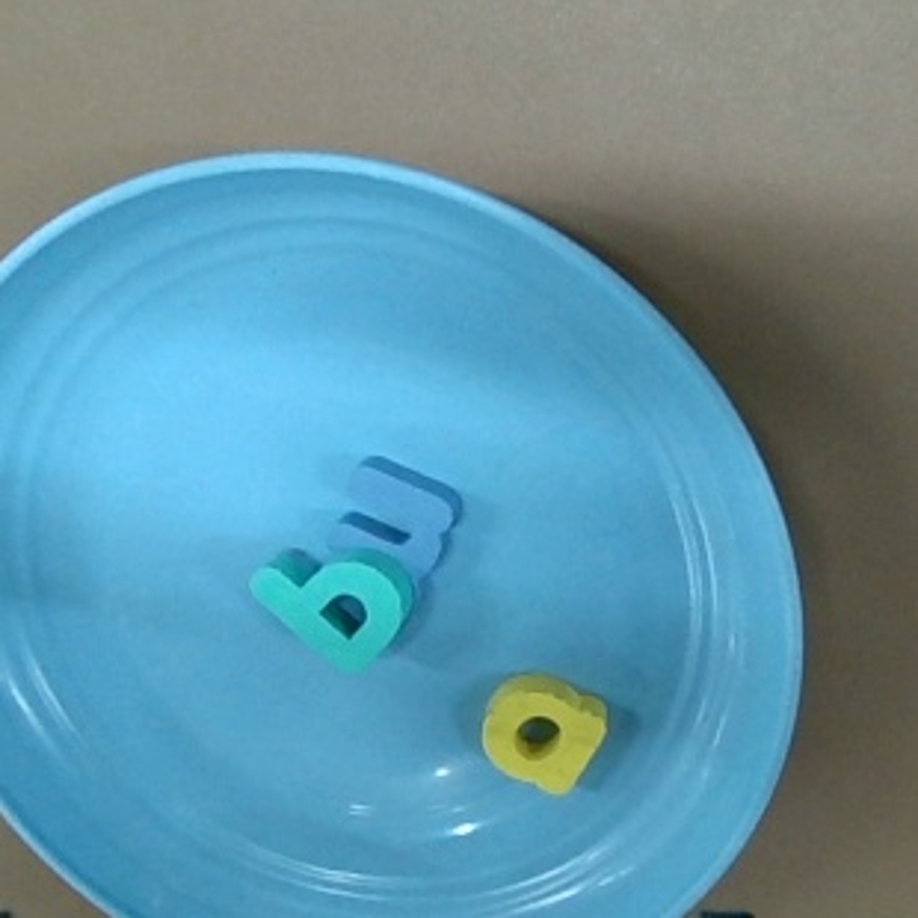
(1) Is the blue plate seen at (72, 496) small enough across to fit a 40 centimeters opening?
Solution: Yes.
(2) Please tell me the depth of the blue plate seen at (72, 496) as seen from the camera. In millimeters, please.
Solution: 264 millimeters.
